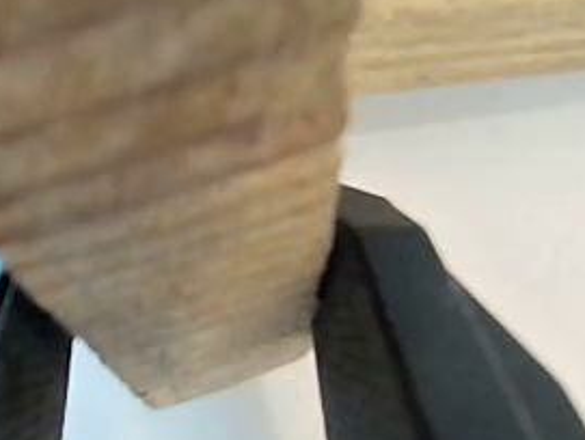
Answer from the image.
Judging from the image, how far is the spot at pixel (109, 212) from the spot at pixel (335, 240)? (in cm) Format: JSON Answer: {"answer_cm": 2.7}
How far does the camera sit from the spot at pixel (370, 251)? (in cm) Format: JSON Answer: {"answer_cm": 7.0}
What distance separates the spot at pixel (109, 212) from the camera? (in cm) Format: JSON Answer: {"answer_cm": 5.7}
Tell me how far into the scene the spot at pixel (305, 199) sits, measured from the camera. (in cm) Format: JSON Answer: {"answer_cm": 6.4}
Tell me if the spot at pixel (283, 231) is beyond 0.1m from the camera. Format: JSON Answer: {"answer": false}
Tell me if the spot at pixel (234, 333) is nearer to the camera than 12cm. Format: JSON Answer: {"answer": true}
